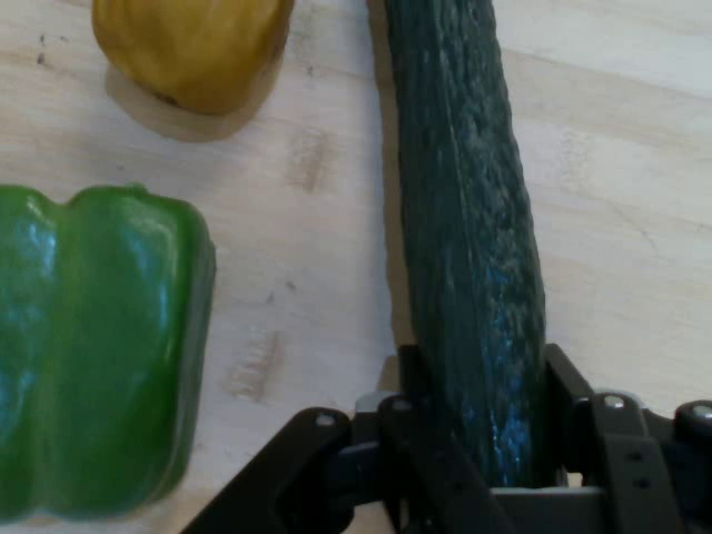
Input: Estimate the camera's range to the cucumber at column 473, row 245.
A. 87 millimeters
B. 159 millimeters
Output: B
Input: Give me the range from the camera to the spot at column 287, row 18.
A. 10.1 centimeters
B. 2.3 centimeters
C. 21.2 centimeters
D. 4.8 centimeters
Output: C
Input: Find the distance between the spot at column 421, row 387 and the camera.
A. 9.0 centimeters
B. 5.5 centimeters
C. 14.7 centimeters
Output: C
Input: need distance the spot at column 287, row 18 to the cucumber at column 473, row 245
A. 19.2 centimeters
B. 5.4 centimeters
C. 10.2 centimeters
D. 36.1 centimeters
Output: C
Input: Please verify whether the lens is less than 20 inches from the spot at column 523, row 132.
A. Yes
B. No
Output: A
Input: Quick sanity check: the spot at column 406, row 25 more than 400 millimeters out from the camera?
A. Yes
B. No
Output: B
